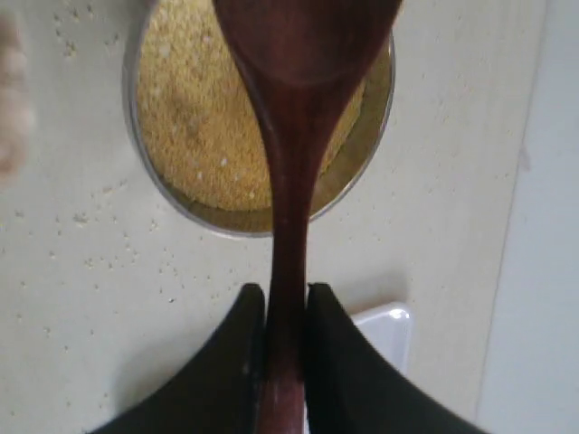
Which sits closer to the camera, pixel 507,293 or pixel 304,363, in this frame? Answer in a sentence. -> Pixel 304,363 is in front.
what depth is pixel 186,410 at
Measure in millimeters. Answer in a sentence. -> It's 65 millimetres away.
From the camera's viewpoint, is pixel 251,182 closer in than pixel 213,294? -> yes
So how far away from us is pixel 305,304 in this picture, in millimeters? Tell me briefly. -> 103 millimetres from the camera.
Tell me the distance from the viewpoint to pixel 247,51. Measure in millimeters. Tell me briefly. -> Estimated at 93 millimetres.
